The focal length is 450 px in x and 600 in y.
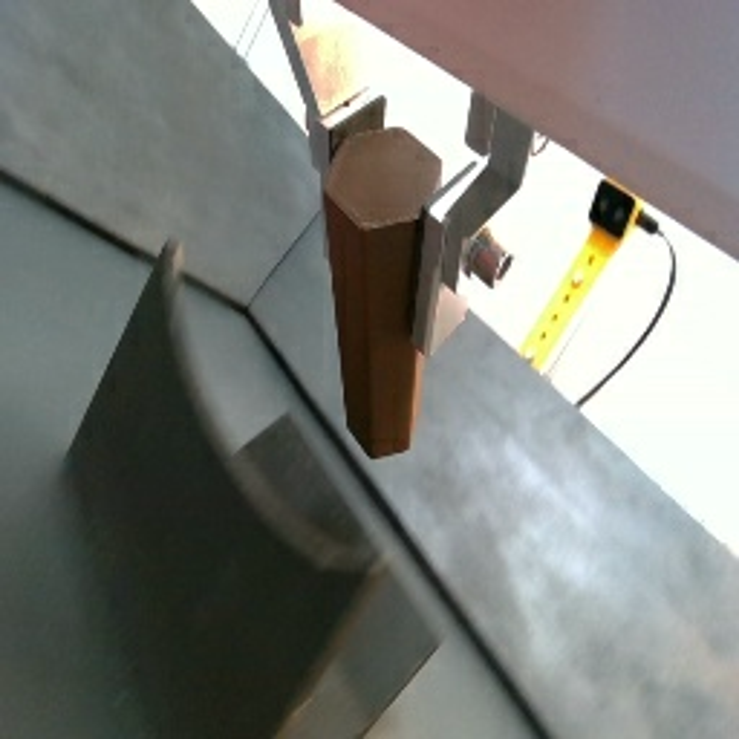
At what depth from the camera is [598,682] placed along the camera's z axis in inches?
11.14

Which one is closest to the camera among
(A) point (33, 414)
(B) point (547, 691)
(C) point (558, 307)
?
(A) point (33, 414)

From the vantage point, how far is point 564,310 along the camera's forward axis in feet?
1.628

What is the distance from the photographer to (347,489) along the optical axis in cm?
34.5

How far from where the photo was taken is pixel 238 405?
0.310 meters

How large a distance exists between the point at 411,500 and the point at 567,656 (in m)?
0.129

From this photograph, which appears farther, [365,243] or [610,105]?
[365,243]

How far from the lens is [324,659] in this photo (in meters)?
0.104

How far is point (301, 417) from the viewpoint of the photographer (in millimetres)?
386

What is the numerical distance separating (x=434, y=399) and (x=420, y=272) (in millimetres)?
296

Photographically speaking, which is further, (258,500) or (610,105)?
(258,500)

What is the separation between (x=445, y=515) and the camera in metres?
0.343

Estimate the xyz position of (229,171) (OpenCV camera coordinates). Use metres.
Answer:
(-0.132, -0.152, 0.454)

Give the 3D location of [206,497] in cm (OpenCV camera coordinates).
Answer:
(-4.4, 2.7, 13.0)

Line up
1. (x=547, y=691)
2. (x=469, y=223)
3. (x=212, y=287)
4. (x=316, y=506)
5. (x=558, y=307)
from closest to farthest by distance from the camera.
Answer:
(x=469, y=223) → (x=316, y=506) → (x=547, y=691) → (x=212, y=287) → (x=558, y=307)

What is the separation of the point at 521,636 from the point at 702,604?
0.448ft

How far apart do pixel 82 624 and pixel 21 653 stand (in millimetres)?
17

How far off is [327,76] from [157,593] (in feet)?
0.399

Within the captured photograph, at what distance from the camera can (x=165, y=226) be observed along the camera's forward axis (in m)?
0.389

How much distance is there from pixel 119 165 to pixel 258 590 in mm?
338

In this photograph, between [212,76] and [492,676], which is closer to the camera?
[492,676]

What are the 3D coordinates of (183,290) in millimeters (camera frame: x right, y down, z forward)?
(-157, -55, 399)

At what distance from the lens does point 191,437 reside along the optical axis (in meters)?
0.137
